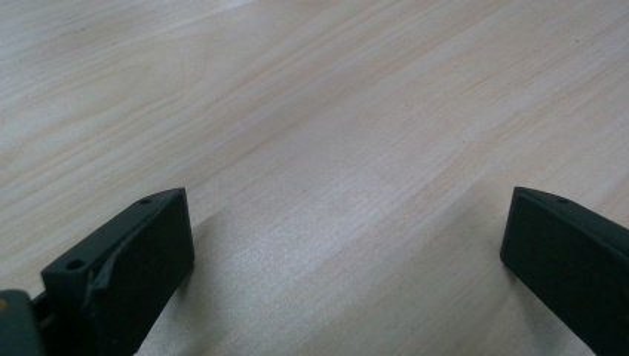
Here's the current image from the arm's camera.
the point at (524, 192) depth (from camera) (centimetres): 7.9
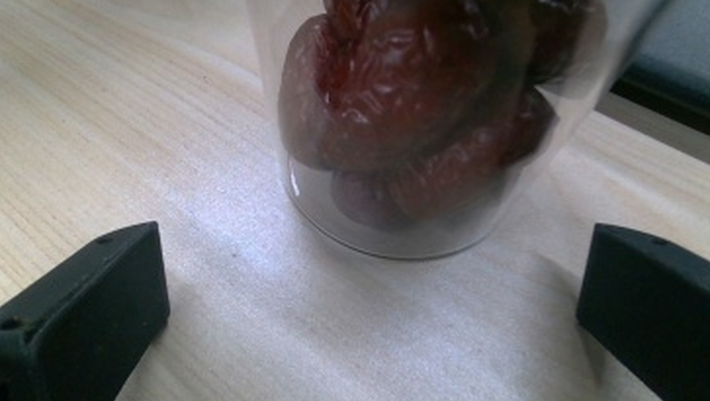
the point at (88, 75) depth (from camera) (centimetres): 12.7
